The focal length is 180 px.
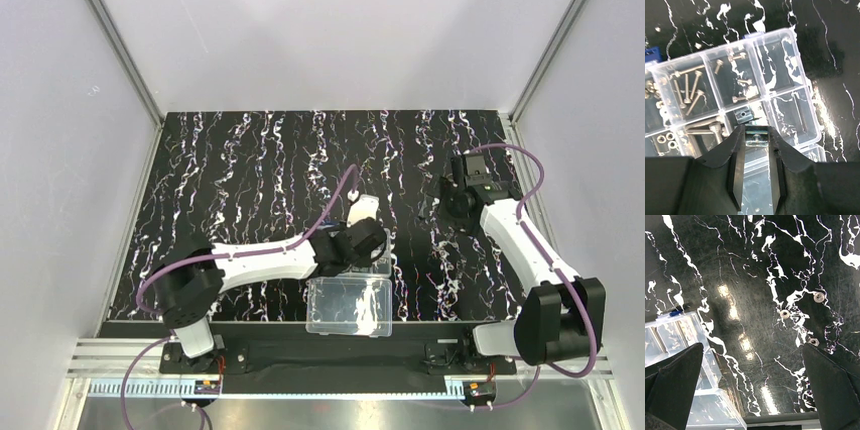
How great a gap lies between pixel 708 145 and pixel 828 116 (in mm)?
166

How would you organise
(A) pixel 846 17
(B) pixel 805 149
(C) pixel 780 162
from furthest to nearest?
(A) pixel 846 17 > (B) pixel 805 149 > (C) pixel 780 162

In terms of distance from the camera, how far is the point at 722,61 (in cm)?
21.9

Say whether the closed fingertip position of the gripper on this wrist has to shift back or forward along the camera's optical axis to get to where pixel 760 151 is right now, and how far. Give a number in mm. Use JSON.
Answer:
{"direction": "forward", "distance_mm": 78}

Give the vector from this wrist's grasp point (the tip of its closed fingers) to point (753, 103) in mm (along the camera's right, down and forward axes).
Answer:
(-3, -26, 77)

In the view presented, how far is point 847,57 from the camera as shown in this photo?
0.768 ft

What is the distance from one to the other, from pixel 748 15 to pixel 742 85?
8.7 centimetres

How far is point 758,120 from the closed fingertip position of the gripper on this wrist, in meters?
0.079

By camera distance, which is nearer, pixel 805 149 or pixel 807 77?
pixel 805 149

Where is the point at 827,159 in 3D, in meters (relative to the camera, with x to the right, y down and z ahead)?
(0.106, 0.073, 0.241)

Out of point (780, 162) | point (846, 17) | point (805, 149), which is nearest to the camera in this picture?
point (780, 162)

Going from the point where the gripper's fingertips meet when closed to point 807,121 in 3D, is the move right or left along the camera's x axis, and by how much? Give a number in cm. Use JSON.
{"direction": "right", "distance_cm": 7.0}

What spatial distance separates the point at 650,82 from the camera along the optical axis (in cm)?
20.6

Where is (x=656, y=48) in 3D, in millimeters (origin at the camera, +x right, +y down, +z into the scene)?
(-104, -65, 194)

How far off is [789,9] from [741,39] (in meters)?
0.074

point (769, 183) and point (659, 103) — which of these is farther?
point (769, 183)

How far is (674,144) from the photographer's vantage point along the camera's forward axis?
0.220 meters

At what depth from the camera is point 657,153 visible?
0.218 metres

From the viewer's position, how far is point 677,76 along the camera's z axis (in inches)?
8.35

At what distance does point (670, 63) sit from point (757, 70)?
99 mm

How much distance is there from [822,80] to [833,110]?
44 millimetres

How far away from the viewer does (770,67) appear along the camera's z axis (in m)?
0.225

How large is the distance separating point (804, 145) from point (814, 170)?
0.609ft

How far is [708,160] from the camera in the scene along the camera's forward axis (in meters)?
0.078

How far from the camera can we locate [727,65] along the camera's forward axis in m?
0.220

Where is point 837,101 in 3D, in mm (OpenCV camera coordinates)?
(118, -8, 237)
